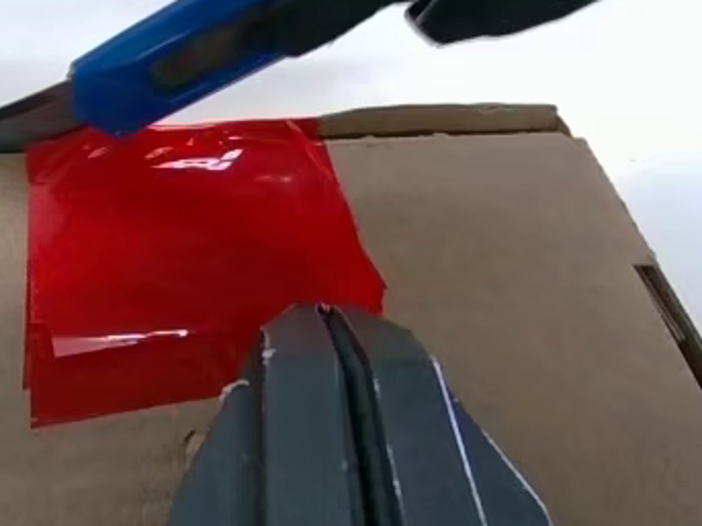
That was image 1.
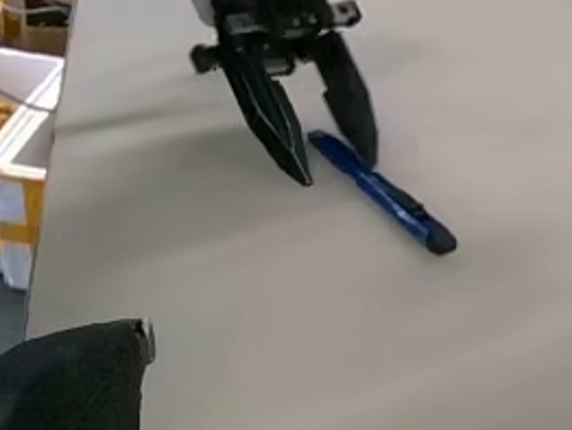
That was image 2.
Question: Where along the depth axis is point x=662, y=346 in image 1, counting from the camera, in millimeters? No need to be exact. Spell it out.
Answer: one hundred twenty-three millimetres

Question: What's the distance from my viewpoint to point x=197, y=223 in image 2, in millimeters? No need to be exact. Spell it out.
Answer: three hundred ninety-nine millimetres

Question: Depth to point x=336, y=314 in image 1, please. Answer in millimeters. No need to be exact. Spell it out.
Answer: ninety-four millimetres

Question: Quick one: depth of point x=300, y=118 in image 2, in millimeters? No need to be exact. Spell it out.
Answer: four hundred seventy-nine millimetres

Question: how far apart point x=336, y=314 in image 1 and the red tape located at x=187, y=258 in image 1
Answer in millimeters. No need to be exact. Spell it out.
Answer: thirty millimetres

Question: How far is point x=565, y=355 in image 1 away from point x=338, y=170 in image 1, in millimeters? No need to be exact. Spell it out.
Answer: forty-five millimetres

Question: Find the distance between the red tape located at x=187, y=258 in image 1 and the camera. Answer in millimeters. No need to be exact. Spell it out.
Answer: one hundred fourteen millimetres

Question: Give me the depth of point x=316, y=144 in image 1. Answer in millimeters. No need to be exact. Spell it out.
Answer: one hundred thirty-five millimetres

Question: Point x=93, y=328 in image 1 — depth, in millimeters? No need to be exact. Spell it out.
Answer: one hundred three millimetres

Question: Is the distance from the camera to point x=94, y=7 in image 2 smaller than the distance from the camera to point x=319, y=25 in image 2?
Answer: no

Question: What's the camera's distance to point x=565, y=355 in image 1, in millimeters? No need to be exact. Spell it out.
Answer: one hundred nineteen millimetres

